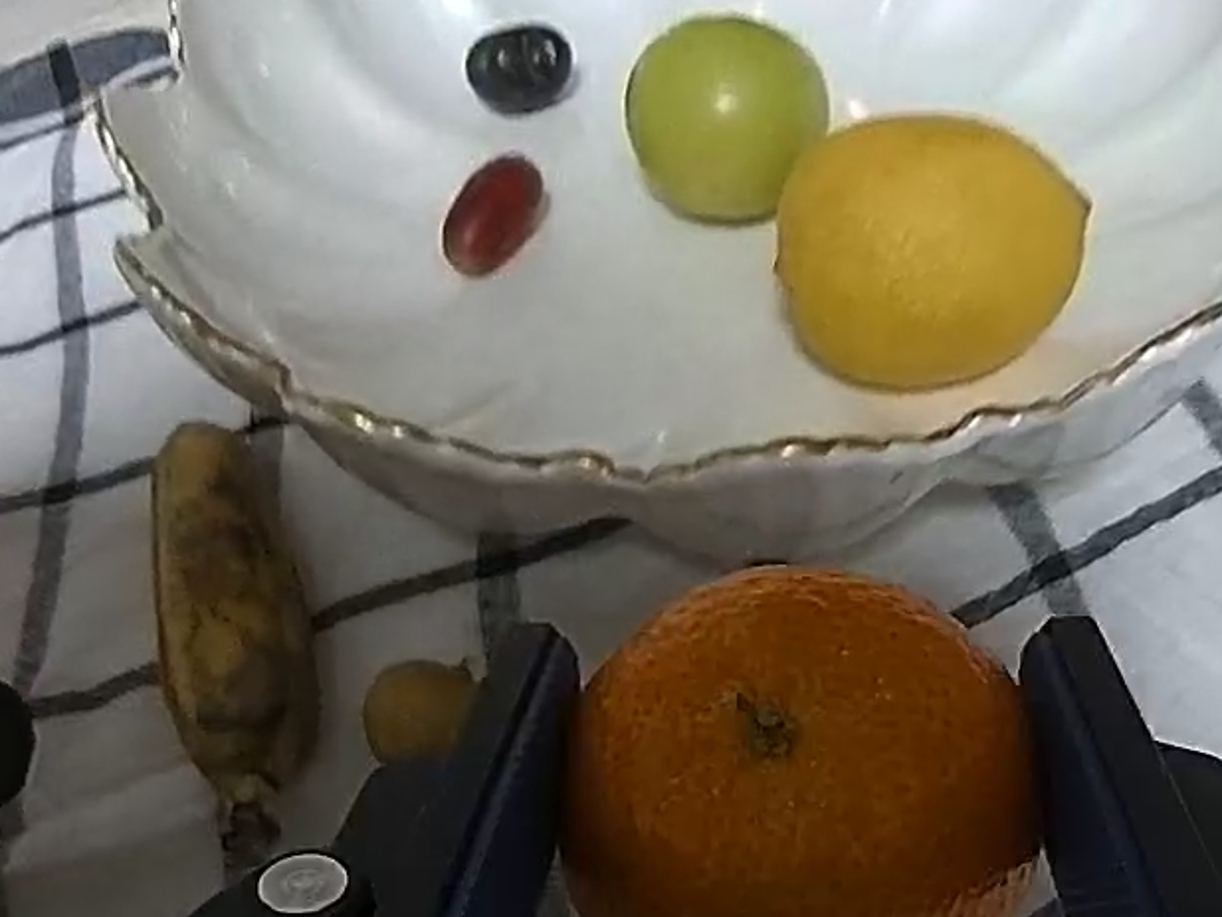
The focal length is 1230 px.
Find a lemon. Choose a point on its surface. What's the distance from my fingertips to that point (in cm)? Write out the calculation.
Where the fingertips would meet: at (806, 664), depth ≈ 12.9 cm
Lemon: at (927, 230), depth ≈ 22.8 cm
Forward = object depth - fingertip depth = 22.8 - 12.9 = 9.9 cm
Right of the fingertips ≈ 2.4 cm
Down from the fingertips ≈ -5.5 cm
Straight-line distance = √(forward² + right² + down²) = √(9.9² + 2.4² + (-5.5)²) = 11.6 cm
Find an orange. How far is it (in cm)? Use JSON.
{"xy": [805, 820], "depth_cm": 9.4}
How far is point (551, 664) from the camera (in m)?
0.108
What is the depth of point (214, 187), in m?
0.258
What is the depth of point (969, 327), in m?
0.236
